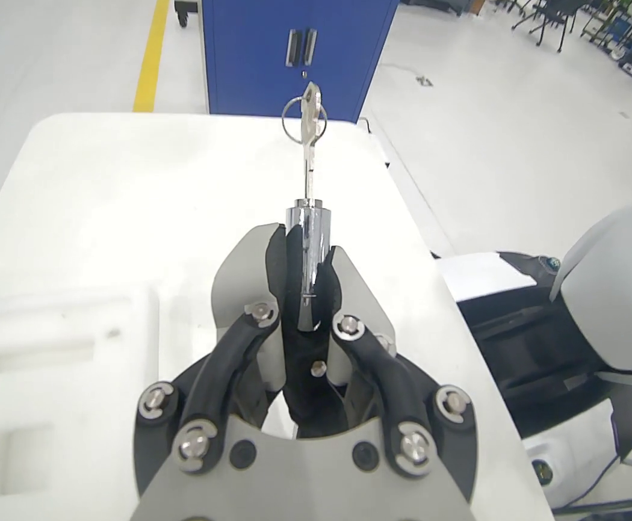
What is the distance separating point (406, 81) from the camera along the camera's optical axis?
2260 millimetres

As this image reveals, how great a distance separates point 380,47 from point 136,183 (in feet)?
3.353

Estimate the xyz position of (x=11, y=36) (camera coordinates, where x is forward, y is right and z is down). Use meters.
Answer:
(1.561, -1.999, -1.469)

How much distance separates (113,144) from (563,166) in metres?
2.704

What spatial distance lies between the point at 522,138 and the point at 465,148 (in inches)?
26.11

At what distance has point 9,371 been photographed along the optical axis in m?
0.228

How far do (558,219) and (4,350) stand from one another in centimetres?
226.2

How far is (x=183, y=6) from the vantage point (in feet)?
6.293

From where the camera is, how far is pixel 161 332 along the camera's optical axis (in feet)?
1.000

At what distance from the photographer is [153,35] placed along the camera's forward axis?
6.042 feet

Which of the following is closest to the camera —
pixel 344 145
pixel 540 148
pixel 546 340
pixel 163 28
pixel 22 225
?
pixel 22 225

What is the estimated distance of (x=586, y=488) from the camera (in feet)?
1.780

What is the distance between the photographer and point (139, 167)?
42.3 centimetres

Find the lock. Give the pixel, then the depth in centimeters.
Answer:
(311,229), 11.3 centimeters

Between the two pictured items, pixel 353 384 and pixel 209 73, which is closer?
pixel 353 384

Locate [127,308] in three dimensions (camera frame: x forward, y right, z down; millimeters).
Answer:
(276, -187, 48)

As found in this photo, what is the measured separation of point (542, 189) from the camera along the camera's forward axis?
5.900 ft

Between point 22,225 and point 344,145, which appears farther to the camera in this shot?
point 344,145
